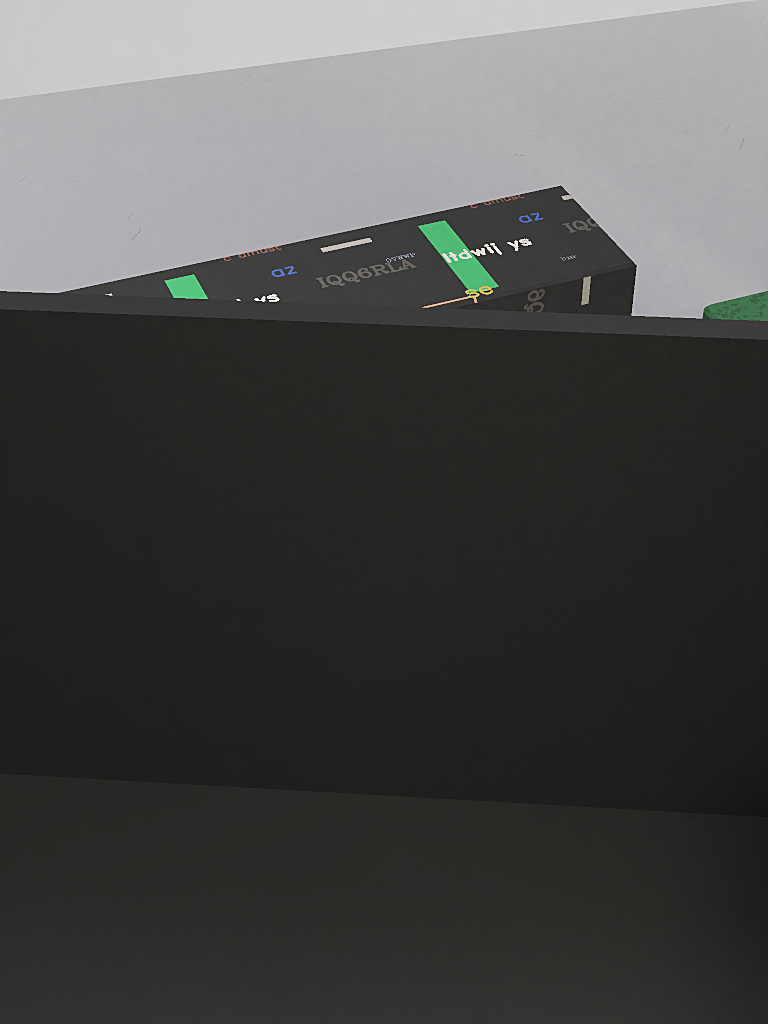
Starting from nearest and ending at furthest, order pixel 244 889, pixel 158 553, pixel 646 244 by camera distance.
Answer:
pixel 158 553
pixel 244 889
pixel 646 244

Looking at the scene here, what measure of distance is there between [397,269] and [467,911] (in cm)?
18.1

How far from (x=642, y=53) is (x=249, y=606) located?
14.48 inches

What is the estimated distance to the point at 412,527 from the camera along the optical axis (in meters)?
0.30

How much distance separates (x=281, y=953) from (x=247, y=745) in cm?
4.3

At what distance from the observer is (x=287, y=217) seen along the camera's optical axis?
0.53 m

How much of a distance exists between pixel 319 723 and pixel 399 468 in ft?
0.22

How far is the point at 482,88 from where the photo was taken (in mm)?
593

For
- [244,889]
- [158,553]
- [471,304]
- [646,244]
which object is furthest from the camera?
[646,244]

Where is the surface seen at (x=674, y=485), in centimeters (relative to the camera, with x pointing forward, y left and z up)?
(29.0, -5.0, 0.5)

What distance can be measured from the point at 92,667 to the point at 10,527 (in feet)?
0.12

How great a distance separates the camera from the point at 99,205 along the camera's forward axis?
534 mm

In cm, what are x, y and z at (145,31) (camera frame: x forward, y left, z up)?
(218.9, 30.7, 61.9)

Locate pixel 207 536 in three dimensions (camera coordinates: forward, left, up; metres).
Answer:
(0.306, 0.032, -0.004)

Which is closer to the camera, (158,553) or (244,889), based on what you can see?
(158,553)

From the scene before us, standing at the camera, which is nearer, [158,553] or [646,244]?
[158,553]

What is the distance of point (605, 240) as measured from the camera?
451 millimetres

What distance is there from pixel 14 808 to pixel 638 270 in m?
0.26

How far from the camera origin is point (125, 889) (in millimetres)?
332

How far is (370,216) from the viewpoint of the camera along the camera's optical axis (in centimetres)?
52.9

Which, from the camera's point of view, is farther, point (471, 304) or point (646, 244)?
point (646, 244)

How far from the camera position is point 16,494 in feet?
0.99

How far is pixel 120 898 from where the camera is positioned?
331 millimetres
